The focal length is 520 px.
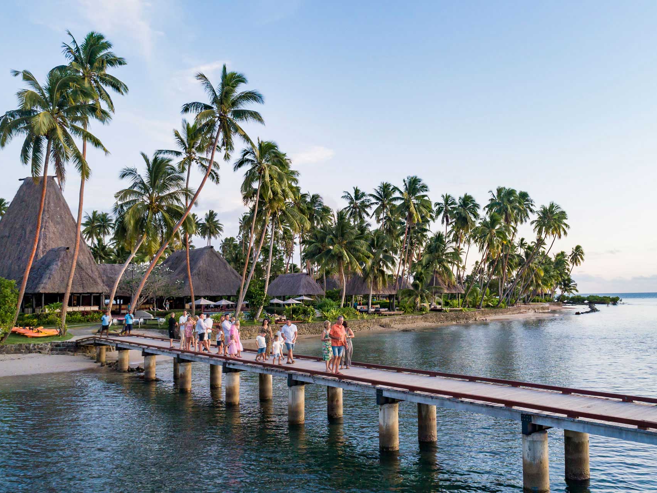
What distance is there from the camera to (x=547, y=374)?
1085 inches

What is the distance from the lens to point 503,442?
51.1 ft

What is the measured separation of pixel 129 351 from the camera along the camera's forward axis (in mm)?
32565

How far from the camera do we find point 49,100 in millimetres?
32079

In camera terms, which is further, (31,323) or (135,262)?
(135,262)

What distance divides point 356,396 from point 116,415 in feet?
31.0

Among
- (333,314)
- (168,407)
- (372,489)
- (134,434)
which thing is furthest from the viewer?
(333,314)

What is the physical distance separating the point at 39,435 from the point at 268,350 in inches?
326

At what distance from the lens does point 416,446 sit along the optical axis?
1505 cm

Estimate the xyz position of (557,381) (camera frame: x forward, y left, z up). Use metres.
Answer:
(25.14, -11.12, -6.54)

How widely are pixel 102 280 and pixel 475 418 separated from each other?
133 feet

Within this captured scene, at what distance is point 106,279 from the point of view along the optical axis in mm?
56315

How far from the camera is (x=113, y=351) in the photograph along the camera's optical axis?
37.4 m

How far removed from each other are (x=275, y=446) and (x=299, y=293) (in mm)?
47117

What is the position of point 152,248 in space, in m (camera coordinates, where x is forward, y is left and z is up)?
(40.60, 13.75, -0.14)

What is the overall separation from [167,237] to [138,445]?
2483 centimetres

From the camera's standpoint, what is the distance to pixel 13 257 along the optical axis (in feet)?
153

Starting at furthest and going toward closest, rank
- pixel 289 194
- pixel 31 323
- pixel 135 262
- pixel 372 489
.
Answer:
pixel 135 262 > pixel 289 194 > pixel 31 323 > pixel 372 489

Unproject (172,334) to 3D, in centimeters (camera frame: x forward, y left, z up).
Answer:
(2849, 859, -484)

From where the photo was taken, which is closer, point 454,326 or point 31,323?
point 31,323

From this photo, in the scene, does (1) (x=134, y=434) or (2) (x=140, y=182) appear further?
(2) (x=140, y=182)

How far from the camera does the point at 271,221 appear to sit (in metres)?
55.3

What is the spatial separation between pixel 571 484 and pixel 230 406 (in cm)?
1252
